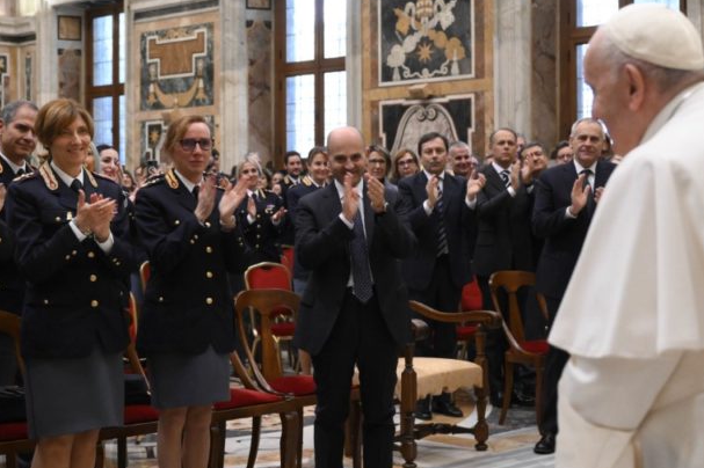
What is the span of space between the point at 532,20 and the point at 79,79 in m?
9.46

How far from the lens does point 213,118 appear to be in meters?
17.4

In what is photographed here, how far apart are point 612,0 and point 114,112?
30.8 feet

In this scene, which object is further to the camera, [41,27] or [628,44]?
[41,27]

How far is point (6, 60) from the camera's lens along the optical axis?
20850mm

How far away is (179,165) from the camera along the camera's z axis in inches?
218

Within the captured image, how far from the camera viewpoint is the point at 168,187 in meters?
5.51

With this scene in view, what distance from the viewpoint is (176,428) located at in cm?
550

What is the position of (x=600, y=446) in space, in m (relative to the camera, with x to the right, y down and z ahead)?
(0.50, 0.43, 2.53)

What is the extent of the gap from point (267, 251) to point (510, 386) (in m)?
3.48

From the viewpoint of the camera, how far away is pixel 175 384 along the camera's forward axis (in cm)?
540

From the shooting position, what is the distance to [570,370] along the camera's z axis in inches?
101

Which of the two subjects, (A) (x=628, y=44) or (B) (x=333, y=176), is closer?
(A) (x=628, y=44)

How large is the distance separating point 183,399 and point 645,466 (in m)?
3.15

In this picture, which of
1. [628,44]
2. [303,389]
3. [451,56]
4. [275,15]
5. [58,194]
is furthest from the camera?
[275,15]

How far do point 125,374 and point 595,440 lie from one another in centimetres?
424

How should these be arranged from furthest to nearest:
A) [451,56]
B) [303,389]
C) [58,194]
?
[451,56]
[303,389]
[58,194]

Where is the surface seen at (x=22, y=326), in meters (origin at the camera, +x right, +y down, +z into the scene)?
(-1.31, 0.37, 4.90)

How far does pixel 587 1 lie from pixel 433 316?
676cm

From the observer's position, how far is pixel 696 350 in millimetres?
2451

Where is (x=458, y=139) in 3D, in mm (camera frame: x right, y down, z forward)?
(1231, -1092, 14166)

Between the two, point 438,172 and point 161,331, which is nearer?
point 161,331

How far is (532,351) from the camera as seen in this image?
821 cm
